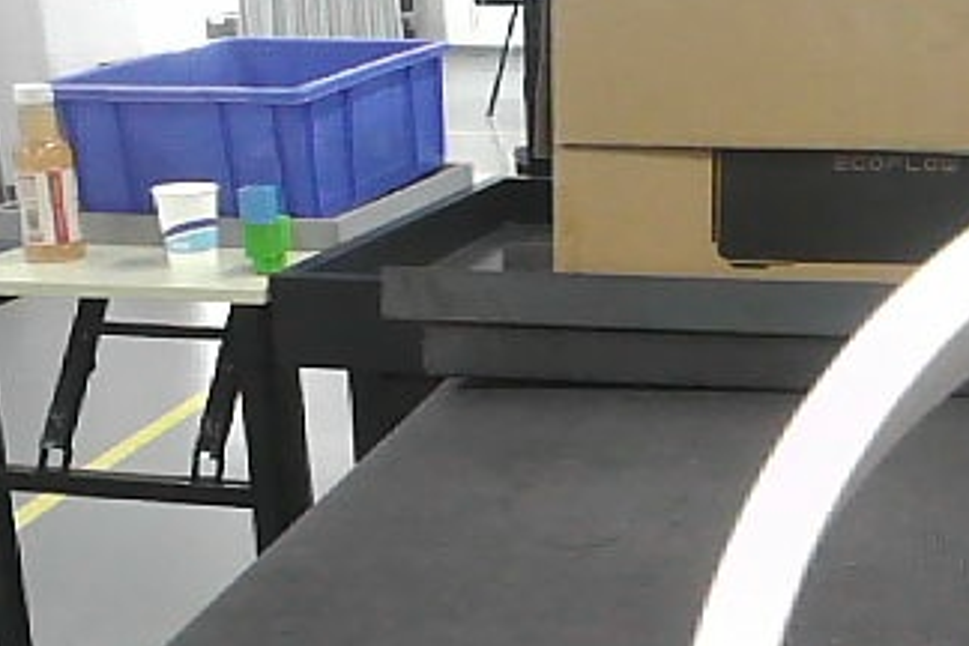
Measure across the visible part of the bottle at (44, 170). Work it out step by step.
Real size ≈ 18.0 cm
Edges: (33, 86), (56, 261)
Size in the image = sqrt((56 - 33)^2 + (261 - 86)^2) = 177 px
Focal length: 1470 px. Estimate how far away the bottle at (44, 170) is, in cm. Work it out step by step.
Depth = focal length * real size / size in the image = 1470 * 18.0 / 177 = 149.5 cm
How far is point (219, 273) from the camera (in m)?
1.468
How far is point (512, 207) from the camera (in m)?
1.807
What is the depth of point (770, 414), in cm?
94.3
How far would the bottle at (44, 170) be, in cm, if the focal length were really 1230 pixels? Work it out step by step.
Depth = focal length * real size / size in the image = 1230 * 18.0 / 177 = 125.1 cm
